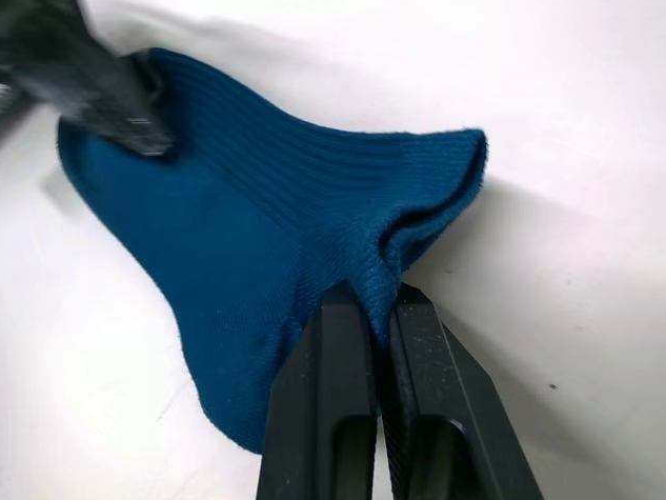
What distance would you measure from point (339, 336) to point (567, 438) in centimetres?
6.6

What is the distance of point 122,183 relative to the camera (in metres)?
0.162

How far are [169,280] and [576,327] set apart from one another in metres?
0.122

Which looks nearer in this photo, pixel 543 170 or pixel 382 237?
pixel 382 237

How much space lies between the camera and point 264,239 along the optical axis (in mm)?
131

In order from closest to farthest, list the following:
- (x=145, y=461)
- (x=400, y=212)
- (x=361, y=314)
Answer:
1. (x=361, y=314)
2. (x=400, y=212)
3. (x=145, y=461)

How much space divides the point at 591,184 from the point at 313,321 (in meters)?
0.092

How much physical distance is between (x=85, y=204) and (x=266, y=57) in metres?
0.101

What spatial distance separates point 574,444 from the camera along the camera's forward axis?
0.306 ft

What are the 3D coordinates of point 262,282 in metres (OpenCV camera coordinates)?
(-0.021, 0.010, 0.122)

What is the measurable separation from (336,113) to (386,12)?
5.6 cm

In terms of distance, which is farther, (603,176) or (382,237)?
(603,176)

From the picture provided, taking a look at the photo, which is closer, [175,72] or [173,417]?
[173,417]

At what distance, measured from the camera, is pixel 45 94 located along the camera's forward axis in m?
0.158

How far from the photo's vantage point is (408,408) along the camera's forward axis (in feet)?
0.198

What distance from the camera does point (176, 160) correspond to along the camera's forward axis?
15.8 cm

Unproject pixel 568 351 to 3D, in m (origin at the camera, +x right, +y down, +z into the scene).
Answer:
(0.058, 0.025, 0.101)

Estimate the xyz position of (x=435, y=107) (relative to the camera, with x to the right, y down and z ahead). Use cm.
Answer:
(3.5, -4.8, 13.9)

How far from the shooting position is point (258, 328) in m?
0.114

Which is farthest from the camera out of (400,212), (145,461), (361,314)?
(145,461)

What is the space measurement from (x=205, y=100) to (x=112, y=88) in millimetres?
33

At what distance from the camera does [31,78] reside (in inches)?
6.14

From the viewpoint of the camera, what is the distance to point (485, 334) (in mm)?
107
